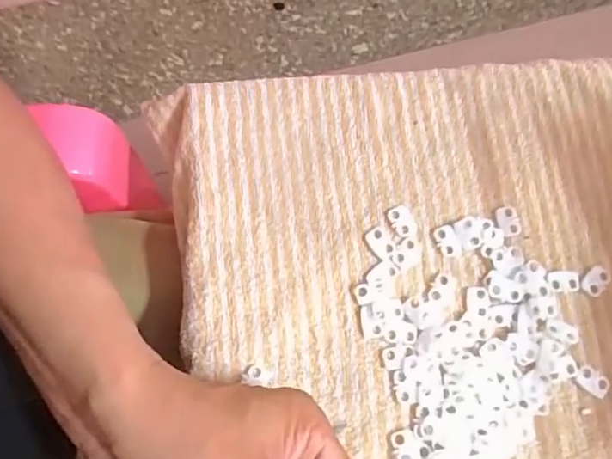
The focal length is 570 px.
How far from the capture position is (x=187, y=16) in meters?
0.93

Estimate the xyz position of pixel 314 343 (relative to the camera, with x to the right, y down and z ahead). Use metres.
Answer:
(0.004, 0.064, 0.318)

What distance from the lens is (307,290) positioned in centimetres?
32.5

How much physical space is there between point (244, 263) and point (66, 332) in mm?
110

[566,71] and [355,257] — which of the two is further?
[566,71]

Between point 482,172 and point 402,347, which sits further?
point 482,172

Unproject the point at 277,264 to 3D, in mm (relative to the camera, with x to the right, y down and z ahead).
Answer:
(-17, 20, 328)

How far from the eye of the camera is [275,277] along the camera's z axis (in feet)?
1.07

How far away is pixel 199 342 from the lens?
1.023ft

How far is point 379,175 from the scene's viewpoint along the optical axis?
346 millimetres

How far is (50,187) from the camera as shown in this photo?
0.909 feet

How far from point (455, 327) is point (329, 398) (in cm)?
8.1

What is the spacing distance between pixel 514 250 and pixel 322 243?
0.11 meters

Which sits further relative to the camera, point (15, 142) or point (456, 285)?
point (456, 285)

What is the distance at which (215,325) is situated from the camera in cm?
31.5

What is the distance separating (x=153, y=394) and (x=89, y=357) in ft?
0.10

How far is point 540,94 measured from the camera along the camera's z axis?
36.7cm

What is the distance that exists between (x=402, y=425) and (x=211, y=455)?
0.12 m

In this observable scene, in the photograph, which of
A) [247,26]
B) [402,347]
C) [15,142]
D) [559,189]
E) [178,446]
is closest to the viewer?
[178,446]

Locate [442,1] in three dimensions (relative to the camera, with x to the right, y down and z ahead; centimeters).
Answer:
(23.4, -39.3, 98.4)

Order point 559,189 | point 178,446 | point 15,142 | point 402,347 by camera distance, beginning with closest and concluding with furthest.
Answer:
point 178,446 < point 15,142 < point 402,347 < point 559,189

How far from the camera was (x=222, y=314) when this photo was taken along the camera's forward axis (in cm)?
31.8

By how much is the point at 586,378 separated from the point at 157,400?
234mm
